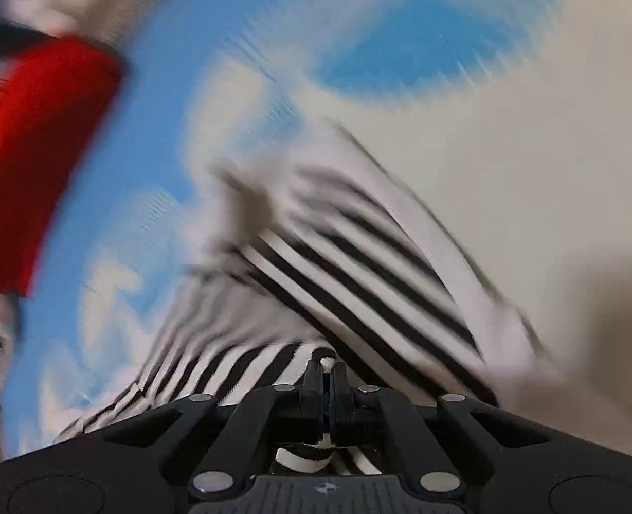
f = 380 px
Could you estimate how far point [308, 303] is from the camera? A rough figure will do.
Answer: 25 centimetres.
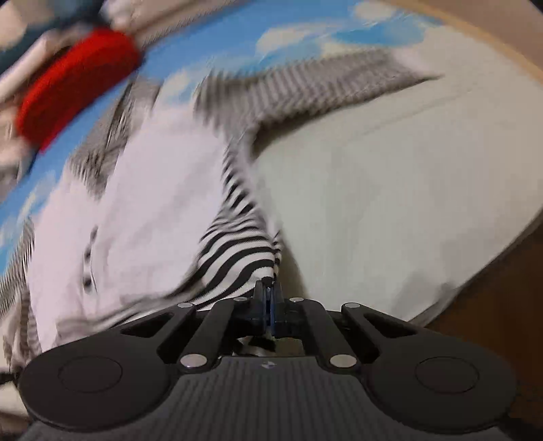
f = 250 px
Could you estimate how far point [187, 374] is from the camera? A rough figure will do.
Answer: 5 centimetres.
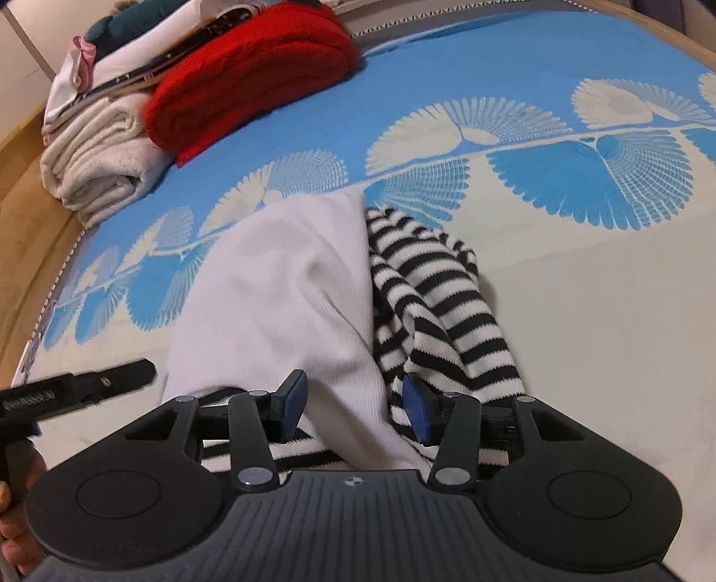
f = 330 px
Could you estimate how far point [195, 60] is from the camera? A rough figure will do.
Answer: 59 centimetres.
